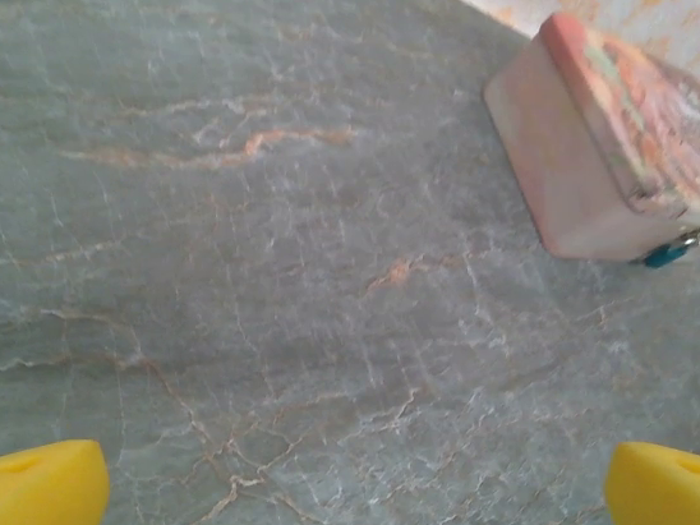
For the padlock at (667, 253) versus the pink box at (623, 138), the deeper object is the padlock.
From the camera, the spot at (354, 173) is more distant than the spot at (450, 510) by 7.7 cm.
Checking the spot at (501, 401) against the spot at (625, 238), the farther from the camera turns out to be the spot at (625, 238).
